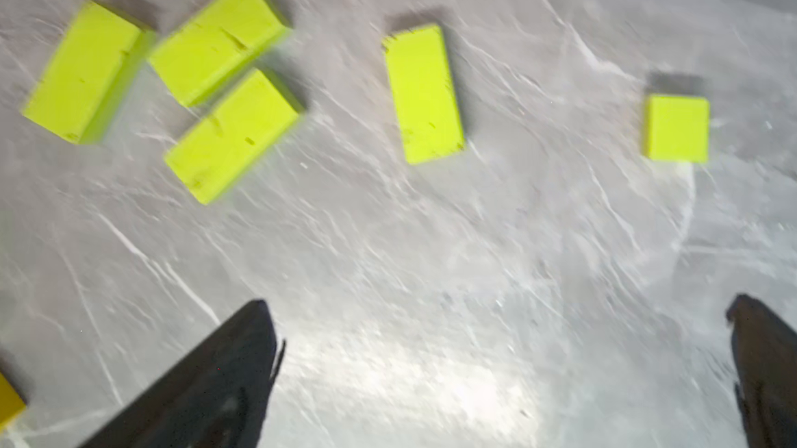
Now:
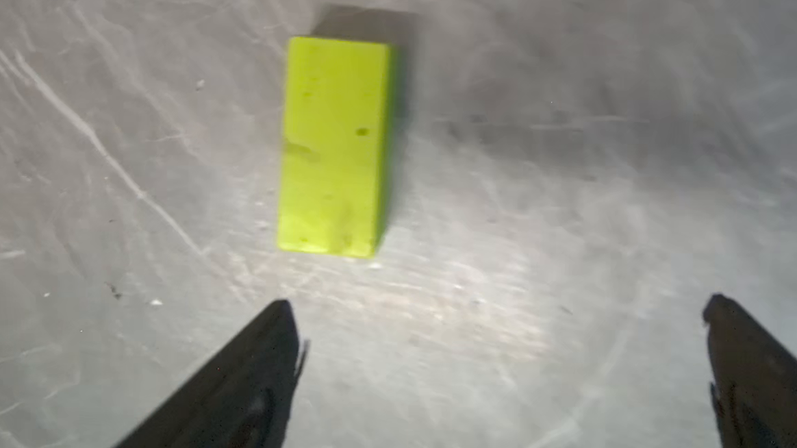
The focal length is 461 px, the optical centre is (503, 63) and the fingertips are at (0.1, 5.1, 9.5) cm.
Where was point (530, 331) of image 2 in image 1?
[501, 431]
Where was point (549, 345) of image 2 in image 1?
[514, 440]
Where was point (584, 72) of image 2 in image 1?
[528, 253]
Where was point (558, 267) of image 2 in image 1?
[517, 384]
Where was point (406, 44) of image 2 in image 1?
[415, 243]
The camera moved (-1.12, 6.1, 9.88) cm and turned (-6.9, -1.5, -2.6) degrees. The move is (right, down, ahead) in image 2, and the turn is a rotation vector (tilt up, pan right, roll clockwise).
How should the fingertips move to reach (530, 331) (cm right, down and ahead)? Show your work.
Match in image 1: (501, 431)
Lens distortion: small
With the camera's turn undone = (501, 431) rotated by (6.9, 1.5, 2.6) degrees = (499, 348)
Shift in x = 499 - 530 = -31 px
Pixels from centre = 499 - 503 = -4 px
Depth = (focal length · move right - pixels from centre · move ahead) / shift = (461 · (-1.12) - (-4) · 9.88) / (-31) = (-516.32 - (-39.52)) / (-31) = -476.8 / (-31) = 15.4 cm
Right of the camera ≈ 0.9 cm
Down from the camera ≈ 8.4 cm
Offset = (right, down, depth) - fingertips = (0.9, 8.4, 15.4) - (0.1, 5.1, 9.5) = (0.8, 3.3, 5.9) cm
Between the fingers? no
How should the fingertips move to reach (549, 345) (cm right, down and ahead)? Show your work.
Match in image 1: (514, 440)
Lens distortion: small
With the camera's turn undone = (514, 440) rotated by (6.9, 1.5, 2.6) degrees = (510, 356)
Shift in x = 510 - 549 = -39 px
Pixels from centre = 510 - 503 = 7 px
Depth = (focal length · move right - pixels from centre · move ahead) / shift = (461 · (-1.12) - 7 · 9.88) / (-39) = (-516.32 - 69.16) / (-39) = -585.48 / (-39) = 15.0 cm
Right of the camera ≈ 1.5 cm
Down from the camera ≈ 8.6 cm
Offset = (right, down, depth) - fingertips = (1.5, 8.6, 15.0) - (0.1, 5.1, 9.5) = (1.4, 3.5, 5.5) cm
Between the fingers? no
